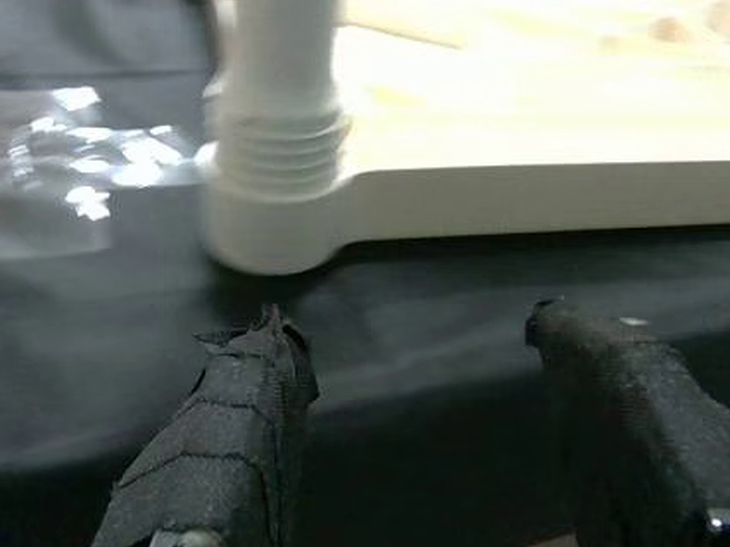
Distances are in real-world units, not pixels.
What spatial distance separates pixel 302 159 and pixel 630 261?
0.464 feet

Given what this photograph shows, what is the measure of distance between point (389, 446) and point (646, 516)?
0.140 metres

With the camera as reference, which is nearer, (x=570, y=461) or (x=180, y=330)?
(x=570, y=461)

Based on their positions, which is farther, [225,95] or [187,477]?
[225,95]

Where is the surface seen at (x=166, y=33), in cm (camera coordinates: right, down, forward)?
(-11.8, -14.3, 41.9)

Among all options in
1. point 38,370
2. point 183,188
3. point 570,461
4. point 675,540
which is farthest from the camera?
point 183,188

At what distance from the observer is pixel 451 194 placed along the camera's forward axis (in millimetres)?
251

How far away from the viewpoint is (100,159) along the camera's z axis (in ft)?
0.965

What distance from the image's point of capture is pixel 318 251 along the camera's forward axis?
24.6 centimetres

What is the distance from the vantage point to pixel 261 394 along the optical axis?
0.257ft

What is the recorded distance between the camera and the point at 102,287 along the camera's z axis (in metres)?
0.230

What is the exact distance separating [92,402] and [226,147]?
89 mm

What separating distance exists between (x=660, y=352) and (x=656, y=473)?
1.8 centimetres

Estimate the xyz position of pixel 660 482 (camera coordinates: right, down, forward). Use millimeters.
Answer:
(28, 20, 65)

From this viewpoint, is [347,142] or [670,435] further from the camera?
[347,142]

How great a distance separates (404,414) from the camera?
205mm

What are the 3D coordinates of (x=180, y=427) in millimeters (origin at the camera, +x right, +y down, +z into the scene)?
(-19, 16, 74)

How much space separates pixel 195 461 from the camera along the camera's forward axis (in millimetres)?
69

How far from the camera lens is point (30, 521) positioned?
0.172 meters

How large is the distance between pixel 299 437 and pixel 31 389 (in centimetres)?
13.2

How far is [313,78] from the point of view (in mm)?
209

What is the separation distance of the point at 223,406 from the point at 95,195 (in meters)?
0.219

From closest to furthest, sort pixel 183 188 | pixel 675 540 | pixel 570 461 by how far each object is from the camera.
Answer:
pixel 675 540, pixel 570 461, pixel 183 188
